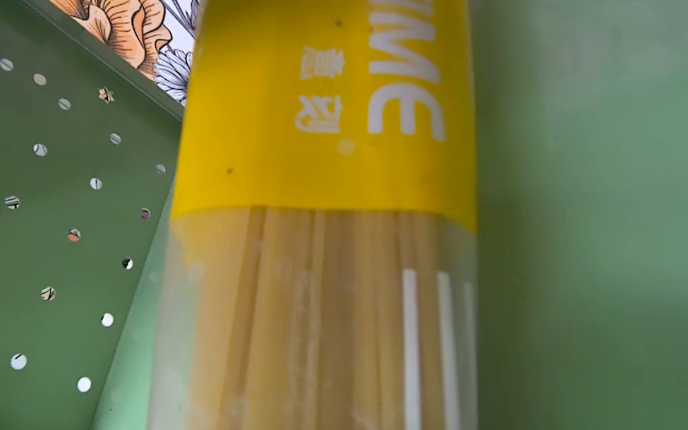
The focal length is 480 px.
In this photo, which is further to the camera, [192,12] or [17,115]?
[192,12]

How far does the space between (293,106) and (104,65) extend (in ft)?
0.727

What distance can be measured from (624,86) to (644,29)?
1.5cm

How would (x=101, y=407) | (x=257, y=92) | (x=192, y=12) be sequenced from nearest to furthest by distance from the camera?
1. (x=257, y=92)
2. (x=101, y=407)
3. (x=192, y=12)

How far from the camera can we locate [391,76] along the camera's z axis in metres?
0.097

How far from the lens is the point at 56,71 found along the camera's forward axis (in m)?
0.239

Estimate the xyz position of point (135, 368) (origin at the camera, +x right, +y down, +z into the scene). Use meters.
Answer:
(-0.094, 0.064, 0.202)

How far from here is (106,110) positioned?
10.08 inches

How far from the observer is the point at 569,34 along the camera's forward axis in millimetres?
128

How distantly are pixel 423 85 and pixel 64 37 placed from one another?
9.34 inches

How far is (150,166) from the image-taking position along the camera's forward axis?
0.882 feet

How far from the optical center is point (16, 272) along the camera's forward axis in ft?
0.644

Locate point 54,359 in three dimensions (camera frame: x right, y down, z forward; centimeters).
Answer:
(-13.0, 6.1, 19.8)

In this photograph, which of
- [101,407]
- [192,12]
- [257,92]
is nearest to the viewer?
[257,92]

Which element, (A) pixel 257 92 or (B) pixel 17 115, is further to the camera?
(B) pixel 17 115

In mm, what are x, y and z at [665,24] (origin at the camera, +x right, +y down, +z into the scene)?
(69, -38, 112)

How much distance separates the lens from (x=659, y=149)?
100mm

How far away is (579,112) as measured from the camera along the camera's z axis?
4.50 inches

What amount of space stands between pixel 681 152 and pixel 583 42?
0.038 metres

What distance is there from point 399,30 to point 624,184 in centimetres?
5.3

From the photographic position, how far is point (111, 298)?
227mm

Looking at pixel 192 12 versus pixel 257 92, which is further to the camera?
pixel 192 12

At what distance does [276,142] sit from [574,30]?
0.085 meters
